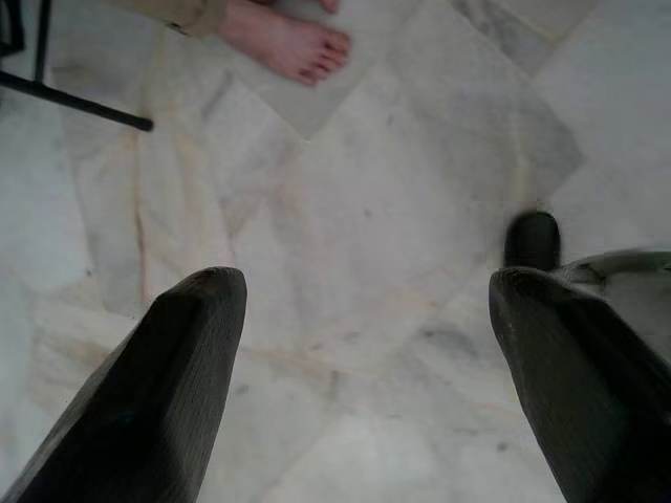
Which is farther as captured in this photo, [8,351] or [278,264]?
[8,351]

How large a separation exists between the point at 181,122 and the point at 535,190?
0.620m

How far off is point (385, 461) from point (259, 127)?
1.910 feet

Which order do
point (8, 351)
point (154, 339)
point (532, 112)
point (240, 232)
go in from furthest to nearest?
point (8, 351), point (240, 232), point (532, 112), point (154, 339)

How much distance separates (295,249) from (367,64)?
1.031ft

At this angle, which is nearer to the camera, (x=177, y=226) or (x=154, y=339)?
(x=154, y=339)

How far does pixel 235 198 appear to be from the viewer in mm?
737

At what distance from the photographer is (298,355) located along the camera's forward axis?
2.288 ft

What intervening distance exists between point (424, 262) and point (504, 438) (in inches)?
11.05

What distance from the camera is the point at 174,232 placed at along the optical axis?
78.5cm

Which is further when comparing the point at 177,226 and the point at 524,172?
the point at 177,226

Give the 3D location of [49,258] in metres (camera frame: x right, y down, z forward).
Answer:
(-0.608, 0.024, 0.882)

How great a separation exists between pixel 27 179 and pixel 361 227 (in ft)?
2.454

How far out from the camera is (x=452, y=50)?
619 mm

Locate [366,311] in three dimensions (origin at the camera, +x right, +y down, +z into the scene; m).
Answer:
(0.043, 0.101, 0.662)

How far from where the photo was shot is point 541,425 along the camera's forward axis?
0.078 meters

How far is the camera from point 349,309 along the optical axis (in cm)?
67.0

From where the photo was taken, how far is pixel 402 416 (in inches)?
25.50

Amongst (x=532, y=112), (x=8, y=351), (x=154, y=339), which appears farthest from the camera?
(x=8, y=351)

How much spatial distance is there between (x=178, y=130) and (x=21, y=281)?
1.633ft

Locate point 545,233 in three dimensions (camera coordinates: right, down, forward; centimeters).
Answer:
(27.9, -1.9, 56.9)

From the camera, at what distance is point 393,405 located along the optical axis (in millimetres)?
651

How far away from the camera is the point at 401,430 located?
0.648m
